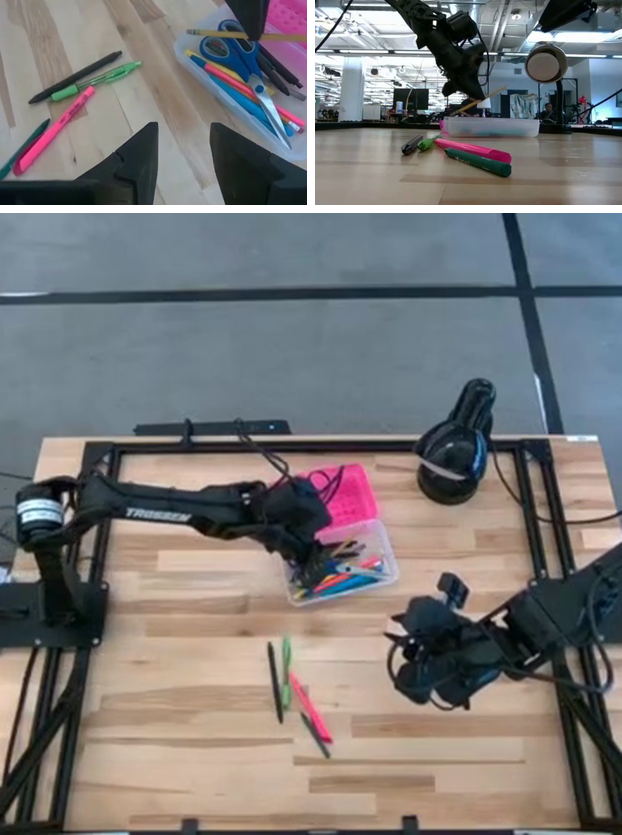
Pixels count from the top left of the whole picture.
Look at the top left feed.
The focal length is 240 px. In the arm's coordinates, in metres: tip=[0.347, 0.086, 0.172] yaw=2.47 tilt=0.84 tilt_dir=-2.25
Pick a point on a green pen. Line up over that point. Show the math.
Green pen: at (97, 78)
Where the gripper would land: (169, 182)
Error right in the picture: about -0.101 m
Error up in the picture: about 0.137 m
Picture right, in the arm's axes = (cos(yaw), sin(yaw)) = (cos(2.47), sin(2.47)) = (-0.783, 0.622)
Picture up, in the arm's axes = (-sin(yaw), cos(yaw)) = (-0.622, -0.783)
Move = error right * picture right + error up * picture up = -0.101 * (-0.783, 0.622) + 0.137 * (-0.622, -0.783) = (-0.006, -0.170) m
Target = tip + move = (0.347, 0.086) + (-0.006, -0.170) = (0.341, -0.084) m
Length of the move = sqrt((-0.006)^2 + (-0.170)^2) = 0.170 m
Lined up already (within 0.02 m)? 0.170 >= 0.02, so no
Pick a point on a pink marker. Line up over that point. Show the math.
Pink marker: at (45, 141)
Where the gripper would land: (169, 182)
Error right in the picture: about -0.151 m
Error up in the picture: about 0.046 m
Picture right, in the arm's axes = (cos(yaw), sin(yaw)) = (cos(2.47), sin(2.47)) = (-0.783, 0.622)
Picture up, in the arm's axes = (-sin(yaw), cos(yaw)) = (-0.622, -0.783)
Move = error right * picture right + error up * picture up = -0.151 * (-0.783, 0.622) + 0.046 * (-0.622, -0.783) = (0.090, -0.130) m
Target = tip + move = (0.347, 0.086) + (0.090, -0.130) = (0.437, -0.044) m
Length of the move = sqrt(0.090^2 + (-0.130)^2) = 0.158 m
Lined up already (within 0.02 m)? 0.158 >= 0.02, so no
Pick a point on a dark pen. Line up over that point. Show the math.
Dark pen: at (77, 74)
Where the gripper would land: (169, 182)
Error right in the picture: about -0.130 m
Error up in the picture: about 0.142 m
Picture right, in the arm's axes = (cos(yaw), sin(yaw)) = (cos(2.47), sin(2.47)) = (-0.783, 0.622)
Picture up, in the arm's axes = (-sin(yaw), cos(yaw)) = (-0.622, -0.783)
Move = error right * picture right + error up * picture up = -0.130 * (-0.783, 0.622) + 0.142 * (-0.622, -0.783) = (0.013, -0.192) m
Target = tip + move = (0.347, 0.086) + (0.013, -0.192) = (0.360, -0.106) m
Length of the move = sqrt(0.013^2 + (-0.192)^2) = 0.192 m
Lined up already (within 0.02 m)? 0.192 >= 0.02, so no
